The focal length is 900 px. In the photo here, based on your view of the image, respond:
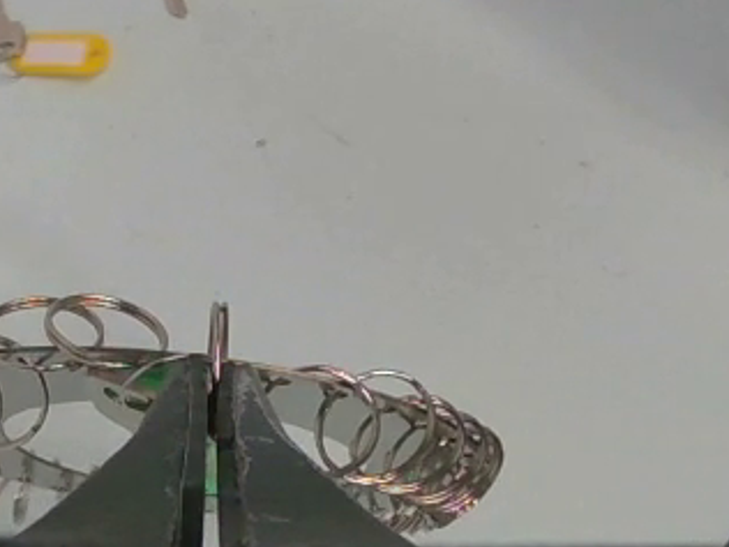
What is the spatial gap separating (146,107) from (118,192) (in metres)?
0.045

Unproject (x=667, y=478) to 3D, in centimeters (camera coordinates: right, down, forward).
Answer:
(11.8, 8.1, 37.8)

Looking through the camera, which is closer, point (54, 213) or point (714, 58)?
point (54, 213)

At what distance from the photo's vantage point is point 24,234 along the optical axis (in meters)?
0.368

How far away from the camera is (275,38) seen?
0.425 metres

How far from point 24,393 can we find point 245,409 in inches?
2.53

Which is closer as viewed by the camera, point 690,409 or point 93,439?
point 93,439

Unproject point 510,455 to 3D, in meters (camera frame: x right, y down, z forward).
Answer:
(0.056, 0.072, 0.370)

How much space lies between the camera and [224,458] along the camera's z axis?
4.16 inches

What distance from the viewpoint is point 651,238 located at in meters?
0.417

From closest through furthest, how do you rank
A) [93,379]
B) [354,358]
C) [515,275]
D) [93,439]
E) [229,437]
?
[229,437] < [93,379] < [93,439] < [354,358] < [515,275]

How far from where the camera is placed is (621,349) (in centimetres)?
39.5

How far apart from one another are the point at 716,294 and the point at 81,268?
0.890 feet

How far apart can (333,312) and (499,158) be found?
10.8cm

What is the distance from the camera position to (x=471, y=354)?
0.383 meters

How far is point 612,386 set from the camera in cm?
38.8

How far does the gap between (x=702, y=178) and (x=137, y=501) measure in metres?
0.392

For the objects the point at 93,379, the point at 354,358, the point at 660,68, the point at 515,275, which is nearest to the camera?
the point at 93,379

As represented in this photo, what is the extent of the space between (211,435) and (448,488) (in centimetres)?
7.7

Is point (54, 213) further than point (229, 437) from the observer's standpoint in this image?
Yes

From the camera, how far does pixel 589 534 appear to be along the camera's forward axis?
36.4cm

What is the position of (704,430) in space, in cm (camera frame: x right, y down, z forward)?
(13.6, 6.4, 38.9)

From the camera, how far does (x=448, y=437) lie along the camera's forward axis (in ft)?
0.570
